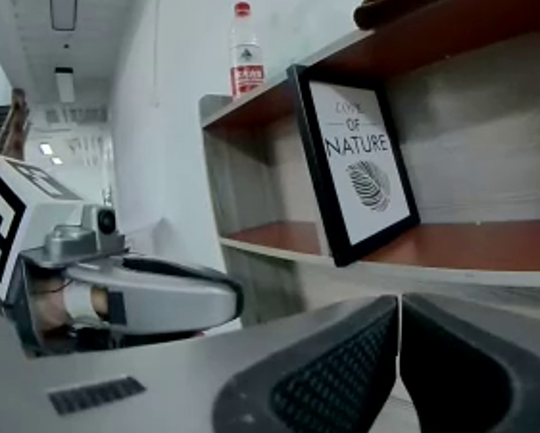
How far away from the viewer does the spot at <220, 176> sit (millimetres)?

587 millimetres

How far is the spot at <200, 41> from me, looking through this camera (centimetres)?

89.8 centimetres

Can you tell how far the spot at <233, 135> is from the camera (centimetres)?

59.7 centimetres

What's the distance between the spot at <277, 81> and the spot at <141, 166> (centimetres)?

186.7 centimetres

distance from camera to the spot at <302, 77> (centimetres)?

27.7 centimetres

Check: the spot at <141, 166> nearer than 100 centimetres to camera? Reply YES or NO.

NO

